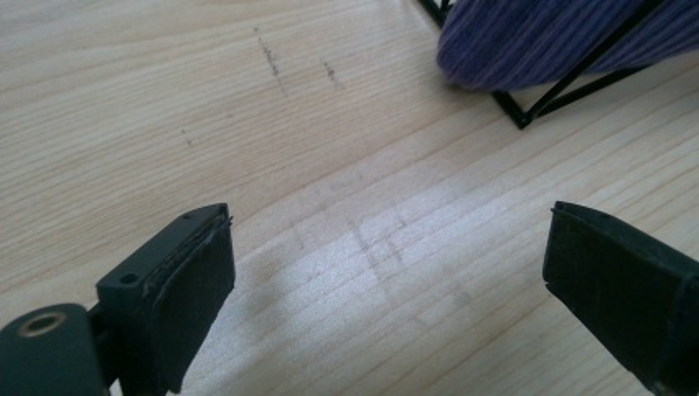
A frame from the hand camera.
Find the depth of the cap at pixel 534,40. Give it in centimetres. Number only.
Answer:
11.4
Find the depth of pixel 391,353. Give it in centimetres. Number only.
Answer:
11.4
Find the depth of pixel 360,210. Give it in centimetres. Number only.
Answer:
13.1
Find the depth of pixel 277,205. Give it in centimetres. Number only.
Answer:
13.2
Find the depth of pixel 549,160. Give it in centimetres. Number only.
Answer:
13.8
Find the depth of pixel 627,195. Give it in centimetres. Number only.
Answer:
13.3
